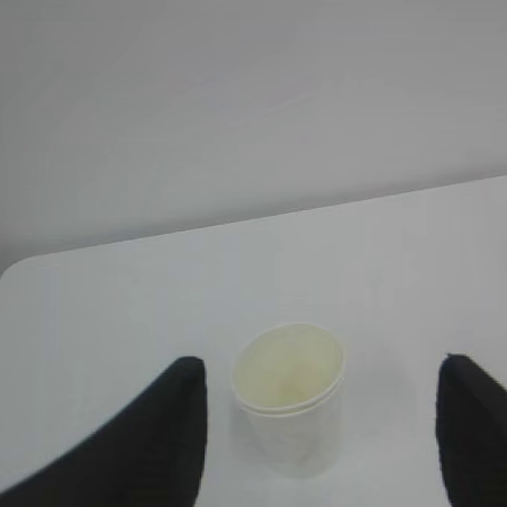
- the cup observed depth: 39.8cm
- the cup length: 10.2cm
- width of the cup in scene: 6.4cm
